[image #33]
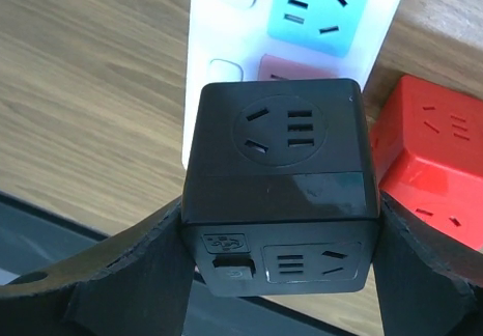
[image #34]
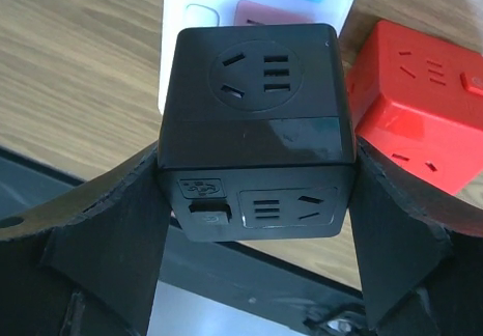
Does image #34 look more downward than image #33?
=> yes
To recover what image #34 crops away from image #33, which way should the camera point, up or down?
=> up
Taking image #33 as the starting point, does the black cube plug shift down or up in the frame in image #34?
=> up
